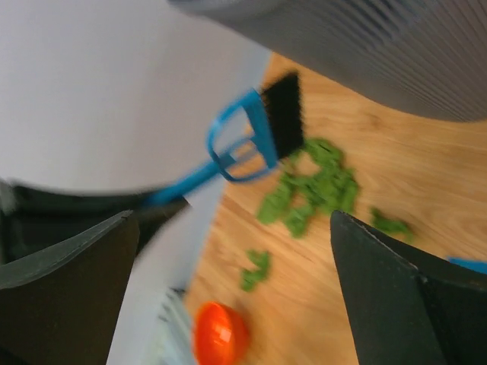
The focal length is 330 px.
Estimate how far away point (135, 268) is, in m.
0.710
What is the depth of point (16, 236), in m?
0.192
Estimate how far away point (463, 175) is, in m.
0.337
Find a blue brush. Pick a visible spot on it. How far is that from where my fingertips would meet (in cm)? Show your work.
Where the fingertips would meet: pixel (220, 220), depth ~ 14.9 cm
Blue brush: pixel (271, 108), depth ~ 23.9 cm
Forward = object depth - fingertip depth = 23.9 - 14.9 = 9.0 cm
Right of the fingertips ~ 3.4 cm
Down from the fingertips ~ -7.1 cm
Distance = sqrt(forward**2 + right**2 + down**2) = sqrt(9.0**2 + 3.4**2 + (-7.1)**2) = 12.0 cm
